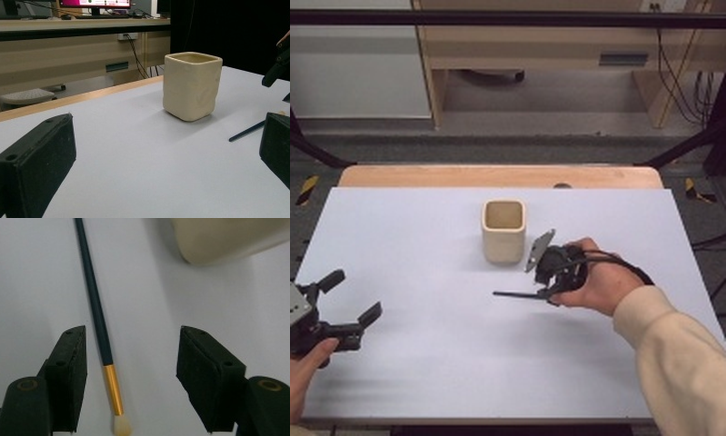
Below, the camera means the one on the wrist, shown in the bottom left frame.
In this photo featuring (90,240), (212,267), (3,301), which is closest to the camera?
(3,301)

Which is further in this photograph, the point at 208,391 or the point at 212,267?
the point at 212,267

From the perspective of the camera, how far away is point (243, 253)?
166mm

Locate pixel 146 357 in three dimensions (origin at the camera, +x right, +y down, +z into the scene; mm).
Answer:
(0, 23, 174)

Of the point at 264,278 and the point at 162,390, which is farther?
the point at 264,278

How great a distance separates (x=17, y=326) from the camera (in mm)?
139

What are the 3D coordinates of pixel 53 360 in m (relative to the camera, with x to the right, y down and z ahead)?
(-0.029, 0.010, 0.071)

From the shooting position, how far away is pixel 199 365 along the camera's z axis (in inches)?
3.33

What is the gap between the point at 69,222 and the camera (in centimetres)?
15.7

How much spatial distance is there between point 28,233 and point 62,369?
11.9cm

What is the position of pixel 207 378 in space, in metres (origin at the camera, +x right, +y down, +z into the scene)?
(0.020, 0.017, 0.080)

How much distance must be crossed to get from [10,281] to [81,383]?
0.322ft

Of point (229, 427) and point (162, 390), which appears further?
point (162, 390)

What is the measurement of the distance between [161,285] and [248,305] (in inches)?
3.33

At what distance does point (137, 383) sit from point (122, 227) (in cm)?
11.5

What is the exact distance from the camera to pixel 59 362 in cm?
7.0

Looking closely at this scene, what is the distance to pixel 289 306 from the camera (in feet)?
0.775

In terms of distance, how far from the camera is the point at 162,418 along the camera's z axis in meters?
0.176

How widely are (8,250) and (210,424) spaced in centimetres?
14.8

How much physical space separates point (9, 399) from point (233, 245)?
5.66 inches

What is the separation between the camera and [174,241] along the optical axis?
7.49 inches

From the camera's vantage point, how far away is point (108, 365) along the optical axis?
0.158 meters

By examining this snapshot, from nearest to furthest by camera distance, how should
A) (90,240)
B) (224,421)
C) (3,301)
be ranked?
(224,421)
(3,301)
(90,240)
